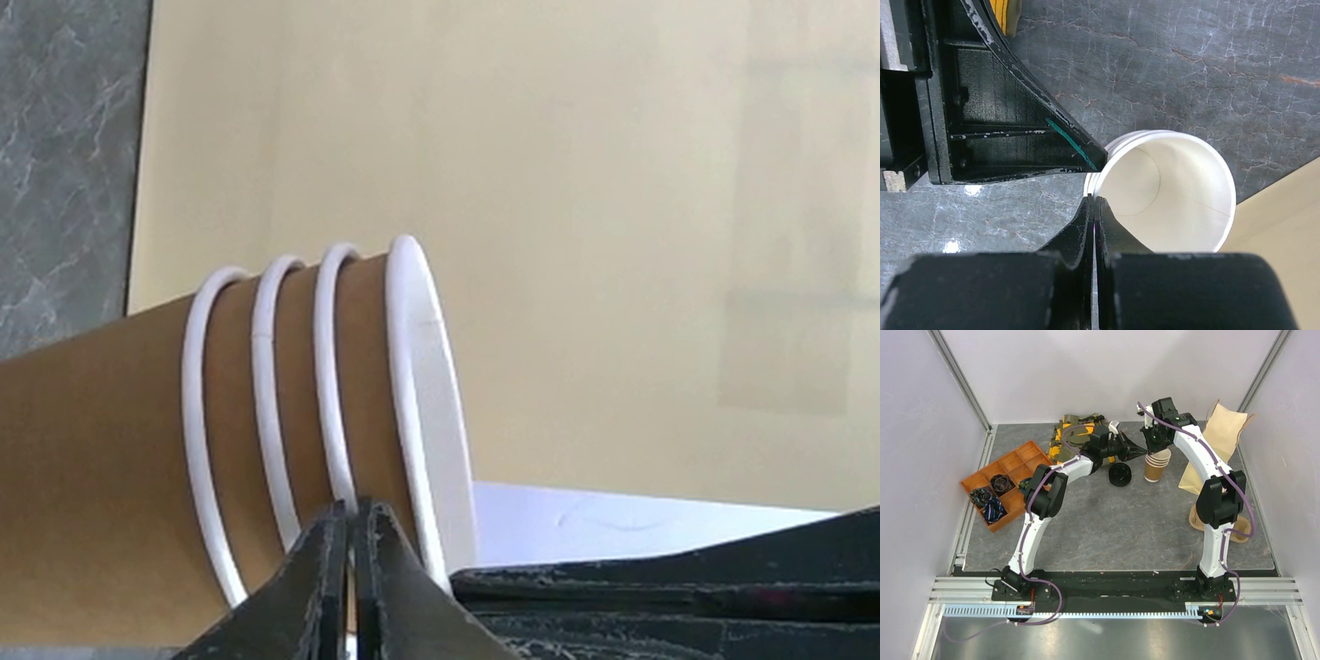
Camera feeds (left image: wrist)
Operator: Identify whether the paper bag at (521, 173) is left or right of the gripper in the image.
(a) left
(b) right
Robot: b
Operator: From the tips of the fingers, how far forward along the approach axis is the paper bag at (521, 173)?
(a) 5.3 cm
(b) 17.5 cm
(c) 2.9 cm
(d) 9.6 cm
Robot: b
